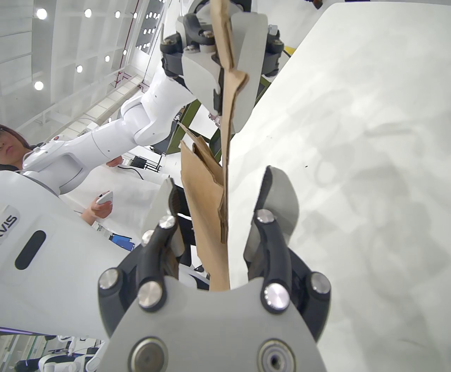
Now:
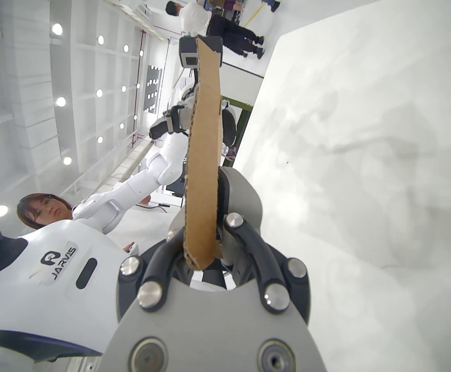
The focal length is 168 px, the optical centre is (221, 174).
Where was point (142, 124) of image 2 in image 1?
[131, 63]
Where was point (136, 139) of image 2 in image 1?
[121, 78]
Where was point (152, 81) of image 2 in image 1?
[152, 15]
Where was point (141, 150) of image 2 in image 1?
[125, 92]
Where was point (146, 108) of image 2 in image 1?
[139, 44]
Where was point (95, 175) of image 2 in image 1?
[68, 109]
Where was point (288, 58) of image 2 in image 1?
[341, 35]
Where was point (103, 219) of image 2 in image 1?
[60, 175]
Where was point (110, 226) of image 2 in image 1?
[70, 185]
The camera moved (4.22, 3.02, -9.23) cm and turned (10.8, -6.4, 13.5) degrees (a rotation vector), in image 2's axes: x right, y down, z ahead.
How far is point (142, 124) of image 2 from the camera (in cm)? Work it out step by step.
In image 1: (131, 63)
Lens distortion: small
Without the rotation = (131, 63) rotated by (-10.8, 6.4, -13.5) degrees = (144, 126)
Disparity in x = 144 - 142 = 2 px, too small to triangulate
Estimated depth: about 628.3 cm
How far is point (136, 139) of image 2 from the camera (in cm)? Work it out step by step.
In image 1: (121, 78)
Lens distortion: small
Without the rotation = (121, 78) rotated by (-10.8, 6.4, -13.5) degrees = (137, 140)
Disparity in x = 137 - 136 = 1 px, too small to triangulate
Estimated depth: about 630.4 cm
